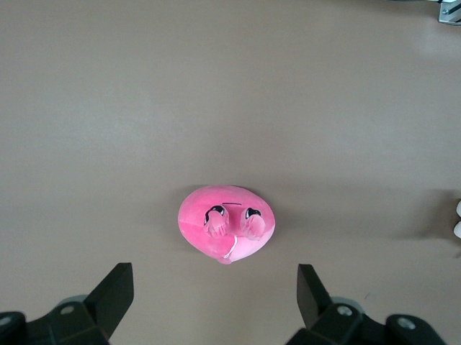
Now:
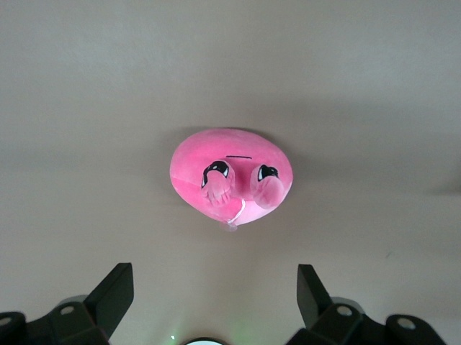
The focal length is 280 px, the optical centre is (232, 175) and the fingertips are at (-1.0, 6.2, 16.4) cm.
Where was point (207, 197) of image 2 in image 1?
[208, 231]
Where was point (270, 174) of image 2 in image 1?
[254, 213]
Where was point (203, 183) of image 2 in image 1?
[205, 221]
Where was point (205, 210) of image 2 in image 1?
[205, 248]
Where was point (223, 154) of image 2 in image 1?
[220, 201]
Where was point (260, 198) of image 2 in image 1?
[247, 232]
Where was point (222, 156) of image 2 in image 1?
[219, 203]
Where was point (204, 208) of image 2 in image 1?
[205, 246]
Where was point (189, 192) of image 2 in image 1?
[193, 232]
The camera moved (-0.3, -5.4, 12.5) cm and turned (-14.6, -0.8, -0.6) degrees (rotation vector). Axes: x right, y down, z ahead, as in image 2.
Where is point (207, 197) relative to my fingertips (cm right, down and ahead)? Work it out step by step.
Match in image 1: (208, 231)
Lens distortion: small
Without the rotation = (208, 231) rotated by (14.6, 0.8, 0.6) degrees = (212, 159)
Parallax in y = 159 - 197 = -38 px
Pixels from centre = 159 - 175 = -16 px
Depth = (focal length * move down - pixels from centre * move ahead) / parallax = (280 * (-5.4) - (-16) * 12.5) / (-38) = (-1512 - (-200)) / (-38) = -1312 / (-38) = 34.5 cm
Right of the camera = (x - centre x) * depth / focal length = (207 - 232) * 34.5 / 280 = -3.1 cm
Down from the camera = (y - centre y) * depth / focal length = (197 - 175) * 34.5 / 280 = 2.7 cm
From the fingertips = (right, down, depth) - fingertips = (-3.1, 2.7, 34.5) - (-1.0, 6.2, 16.4) = (-2.1, -3.5, 18.1) cm
Would the fingertips close on that exact spot? no
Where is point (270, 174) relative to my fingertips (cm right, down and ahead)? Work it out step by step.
Match in image 1: (254, 213)
Lens distortion: small
Without the rotation = (254, 213) rotated by (14.6, 0.8, 0.6) degrees = (258, 142)
Parallax in y = 142 - 174 = -32 px
Pixels from centre = 142 - 175 = -33 px
Depth = (focal length * move down - pixels from centre * move ahead) / parallax = (280 * (-5.4) - (-33) * 12.5) / (-32) = (-1512 - (-412.5)) / (-32) = -1099.5 / (-32) = 34.4 cm
Right of the camera = (x - centre x) * depth / focal length = (270 - 232) * 34.4 / 280 = 4.7 cm
Down from the camera = (y - centre y) * depth / focal length = (174 - 175) * 34.4 / 280 = -0.1 cm
From the fingertips = (right, down, depth) - fingertips = (4.7, -0.1, 34.4) - (-1.0, 6.2, 16.4) = (5.7, -6.3, 18.0) cm
Would the fingertips close on that exact spot? no
